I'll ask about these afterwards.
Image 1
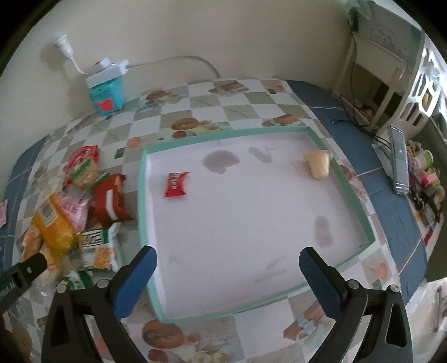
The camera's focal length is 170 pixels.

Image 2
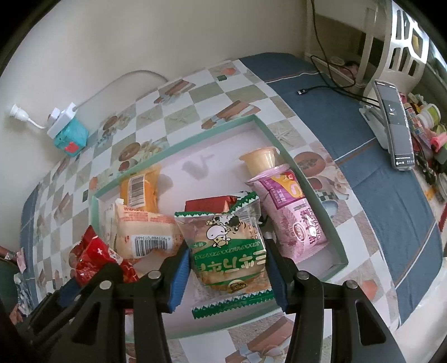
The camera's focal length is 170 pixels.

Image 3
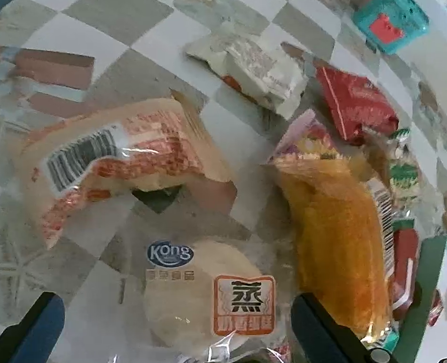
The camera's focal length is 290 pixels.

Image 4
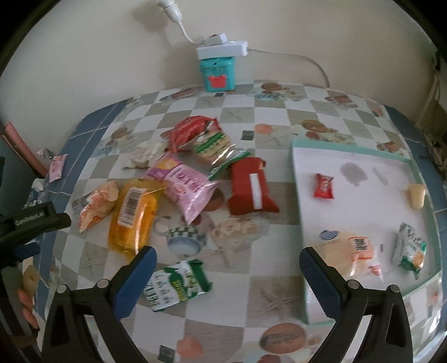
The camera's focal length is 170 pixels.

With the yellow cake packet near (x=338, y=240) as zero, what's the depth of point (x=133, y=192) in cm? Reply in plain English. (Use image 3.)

Along the optical axis, point (x=133, y=192) is offset behind the yellow cake packet near (x=338, y=240) by 2.8 centimeters.

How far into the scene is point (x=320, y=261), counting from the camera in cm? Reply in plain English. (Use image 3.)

The camera sees point (x=320, y=261) at a depth of 13.1 centimeters.

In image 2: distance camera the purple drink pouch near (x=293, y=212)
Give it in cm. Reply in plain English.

The estimated depth of the purple drink pouch near (x=293, y=212) from the camera is 15.0 centimeters.

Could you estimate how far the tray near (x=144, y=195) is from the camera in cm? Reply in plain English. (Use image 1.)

The tray near (x=144, y=195) appears at a camera distance of 19.9 centimeters.

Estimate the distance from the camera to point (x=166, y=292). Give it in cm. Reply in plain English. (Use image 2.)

The camera sees point (x=166, y=292) at a depth of 6.9 centimeters.

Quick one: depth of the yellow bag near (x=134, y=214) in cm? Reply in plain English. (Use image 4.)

The z-distance from the camera to the yellow bag near (x=134, y=214) is 17.2 centimeters.

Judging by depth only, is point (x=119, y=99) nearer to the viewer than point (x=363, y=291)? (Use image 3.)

no

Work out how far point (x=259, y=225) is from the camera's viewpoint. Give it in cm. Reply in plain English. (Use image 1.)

Along the camera's viewing axis, point (x=259, y=225) is 20.7 centimeters out.

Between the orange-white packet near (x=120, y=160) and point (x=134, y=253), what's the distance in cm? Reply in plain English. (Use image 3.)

distance from the orange-white packet near (x=120, y=160) to point (x=134, y=253) is roughly 5.3 centimeters

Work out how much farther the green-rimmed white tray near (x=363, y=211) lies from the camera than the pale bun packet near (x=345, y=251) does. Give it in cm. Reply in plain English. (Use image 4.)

Along the depth axis, the green-rimmed white tray near (x=363, y=211) lies beyond the pale bun packet near (x=345, y=251) by 5.6 centimeters.

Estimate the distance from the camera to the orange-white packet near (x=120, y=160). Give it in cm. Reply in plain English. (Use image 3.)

In camera coordinates, the orange-white packet near (x=120, y=160) has a depth of 11.5 centimeters.

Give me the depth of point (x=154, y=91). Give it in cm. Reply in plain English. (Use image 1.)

The camera is separated from point (x=154, y=91) by 37.0 centimeters.

